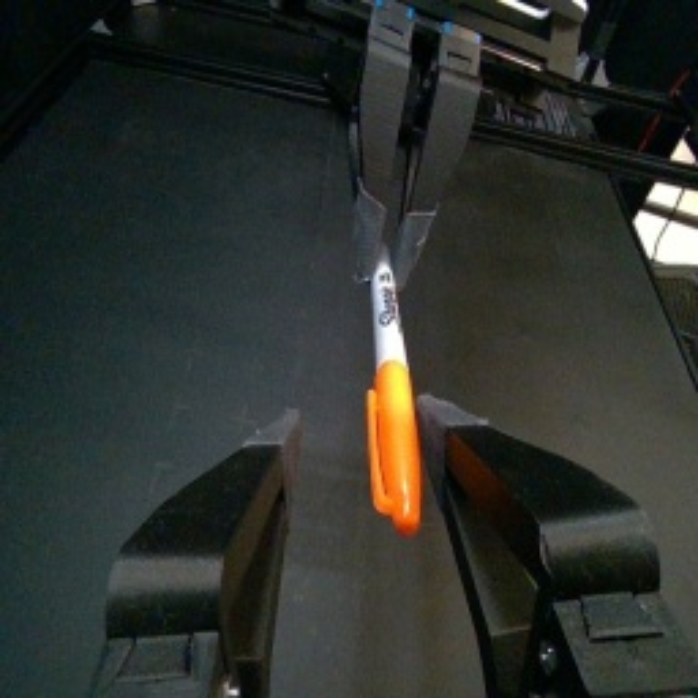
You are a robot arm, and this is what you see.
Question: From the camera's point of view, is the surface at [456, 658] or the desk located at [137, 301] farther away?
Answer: Probably the desk located at [137, 301].

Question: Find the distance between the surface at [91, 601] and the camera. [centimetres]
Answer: 26.1 cm from the camera.

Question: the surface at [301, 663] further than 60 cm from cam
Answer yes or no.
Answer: No.

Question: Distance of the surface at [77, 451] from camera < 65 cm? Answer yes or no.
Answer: Yes.

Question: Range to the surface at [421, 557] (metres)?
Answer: Approximately 0.300 m.

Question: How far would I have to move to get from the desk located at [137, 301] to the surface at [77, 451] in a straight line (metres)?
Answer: Roughly 0.114 m.

